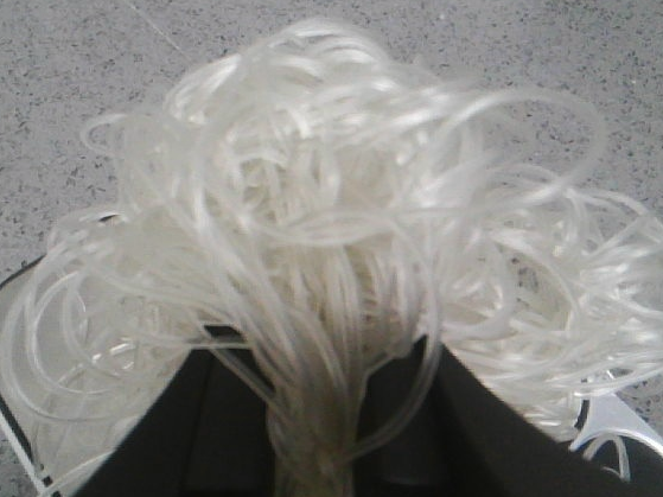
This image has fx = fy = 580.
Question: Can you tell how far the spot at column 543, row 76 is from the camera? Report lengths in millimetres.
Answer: 271 millimetres.

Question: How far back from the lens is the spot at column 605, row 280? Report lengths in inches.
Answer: 6.0 inches.

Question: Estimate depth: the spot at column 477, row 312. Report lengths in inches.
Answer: 4.8 inches.

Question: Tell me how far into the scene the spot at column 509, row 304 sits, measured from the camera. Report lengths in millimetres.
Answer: 126 millimetres.

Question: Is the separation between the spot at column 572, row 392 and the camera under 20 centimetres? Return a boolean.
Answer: True

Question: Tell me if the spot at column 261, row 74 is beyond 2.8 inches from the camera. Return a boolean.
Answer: True

